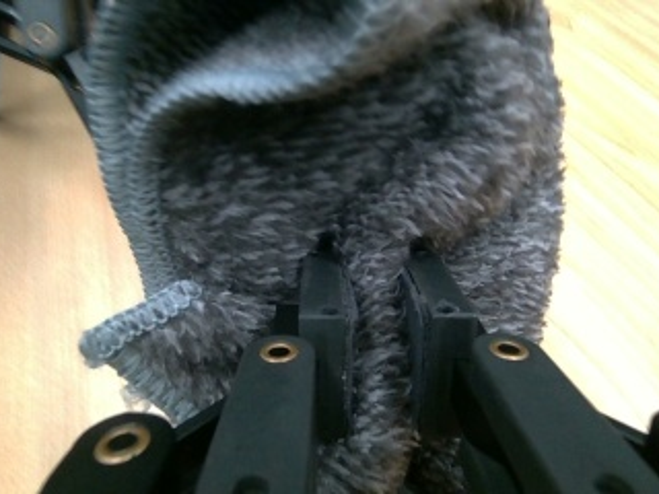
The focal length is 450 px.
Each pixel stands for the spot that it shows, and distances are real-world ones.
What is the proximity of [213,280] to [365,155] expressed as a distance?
0.135ft

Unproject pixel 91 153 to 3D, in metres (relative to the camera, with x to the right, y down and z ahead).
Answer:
(-0.135, -0.053, 0.253)

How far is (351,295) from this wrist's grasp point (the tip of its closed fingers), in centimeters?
2.8

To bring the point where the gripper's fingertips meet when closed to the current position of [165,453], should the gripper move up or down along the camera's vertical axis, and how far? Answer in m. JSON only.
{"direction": "down", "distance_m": 0.019}

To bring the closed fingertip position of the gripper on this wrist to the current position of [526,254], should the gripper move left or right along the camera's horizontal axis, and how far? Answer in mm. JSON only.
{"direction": "right", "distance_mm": 35}

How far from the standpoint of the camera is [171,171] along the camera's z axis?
0.086m

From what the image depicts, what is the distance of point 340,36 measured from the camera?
71 millimetres

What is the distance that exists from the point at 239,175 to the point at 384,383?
0.159ft

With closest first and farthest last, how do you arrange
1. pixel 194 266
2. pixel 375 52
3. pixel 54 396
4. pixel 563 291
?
pixel 375 52 → pixel 194 266 → pixel 54 396 → pixel 563 291

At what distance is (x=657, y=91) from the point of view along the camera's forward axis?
0.998 ft

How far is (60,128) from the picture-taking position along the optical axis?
10.41 inches

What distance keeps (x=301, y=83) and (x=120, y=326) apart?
59 mm

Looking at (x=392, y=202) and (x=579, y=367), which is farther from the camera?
(x=579, y=367)

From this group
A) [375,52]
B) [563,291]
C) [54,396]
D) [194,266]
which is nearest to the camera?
[375,52]

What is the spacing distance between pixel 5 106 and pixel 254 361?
0.301 meters

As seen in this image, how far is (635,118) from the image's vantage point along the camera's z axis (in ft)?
0.939

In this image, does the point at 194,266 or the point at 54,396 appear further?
the point at 54,396

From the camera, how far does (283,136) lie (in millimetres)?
84

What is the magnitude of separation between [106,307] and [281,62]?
0.529 feet

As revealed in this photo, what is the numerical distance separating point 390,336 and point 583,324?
0.150m

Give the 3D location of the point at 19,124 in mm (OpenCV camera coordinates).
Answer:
(-185, -73, 266)

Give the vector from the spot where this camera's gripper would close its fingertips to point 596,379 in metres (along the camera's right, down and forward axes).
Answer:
(0.100, 0.048, 0.070)

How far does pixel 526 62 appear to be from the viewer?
0.271 feet

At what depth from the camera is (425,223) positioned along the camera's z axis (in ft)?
0.293

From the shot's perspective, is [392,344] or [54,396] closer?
[392,344]

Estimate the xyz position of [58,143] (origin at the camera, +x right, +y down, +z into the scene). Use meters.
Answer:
(-0.156, -0.060, 0.257)

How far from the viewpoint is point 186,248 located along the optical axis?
93 millimetres
